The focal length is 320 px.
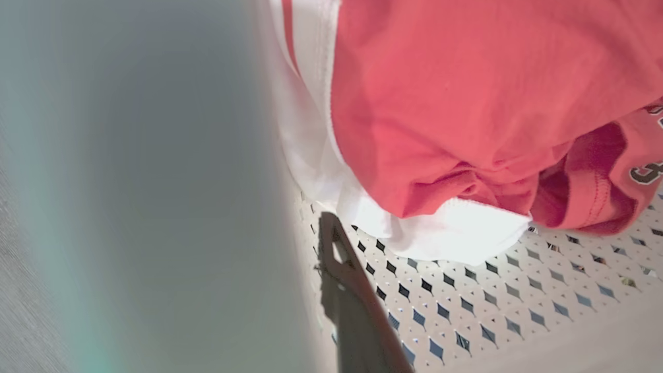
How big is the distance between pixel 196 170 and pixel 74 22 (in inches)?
8.02

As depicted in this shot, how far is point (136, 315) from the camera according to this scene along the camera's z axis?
0.455 metres

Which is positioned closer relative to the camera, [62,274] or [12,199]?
[12,199]

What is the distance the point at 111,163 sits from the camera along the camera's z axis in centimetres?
37.8

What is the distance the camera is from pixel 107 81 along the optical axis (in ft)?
1.130

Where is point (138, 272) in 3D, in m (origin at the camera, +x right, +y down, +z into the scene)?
(-0.267, 0.120, 0.432)

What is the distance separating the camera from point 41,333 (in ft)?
1.464

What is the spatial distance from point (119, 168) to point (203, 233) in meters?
0.131

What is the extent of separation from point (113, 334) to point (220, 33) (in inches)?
17.98

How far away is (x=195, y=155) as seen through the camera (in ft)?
1.280

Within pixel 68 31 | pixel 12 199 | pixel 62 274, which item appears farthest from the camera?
pixel 62 274

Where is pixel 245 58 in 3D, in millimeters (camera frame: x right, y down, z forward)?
(-99, -147, 363)

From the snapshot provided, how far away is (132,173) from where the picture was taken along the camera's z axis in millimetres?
387

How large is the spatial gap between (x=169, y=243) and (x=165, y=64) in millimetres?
228

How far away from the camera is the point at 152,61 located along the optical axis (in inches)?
13.63

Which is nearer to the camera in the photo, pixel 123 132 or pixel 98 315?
pixel 123 132

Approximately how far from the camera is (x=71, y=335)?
455 mm

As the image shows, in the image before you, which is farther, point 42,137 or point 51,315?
point 51,315

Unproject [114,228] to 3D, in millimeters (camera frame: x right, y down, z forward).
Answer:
(-286, 56, 407)

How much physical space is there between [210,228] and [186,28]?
9.56 inches

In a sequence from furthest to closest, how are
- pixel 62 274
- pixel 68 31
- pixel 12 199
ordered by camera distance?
pixel 62 274 > pixel 12 199 > pixel 68 31

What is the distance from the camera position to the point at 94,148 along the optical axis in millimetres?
368

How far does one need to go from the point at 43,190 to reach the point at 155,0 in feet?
0.892
